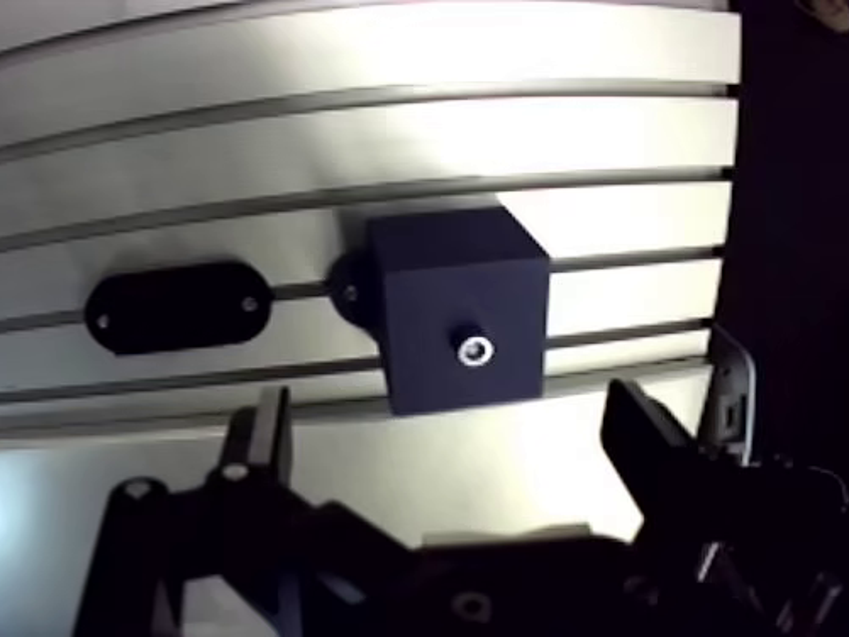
**i wonder if the dark cube-shaped block at (x=460, y=260) is wider than 3.2 centimetres**
Yes.

**Need to know the nearer one: the black oval block at (x=199, y=305) or the dark cube-shaped block at (x=460, y=260).**
The dark cube-shaped block.

**In this image, is the black oval block at (x=199, y=305) narrower than 2 centimetres?**
No.

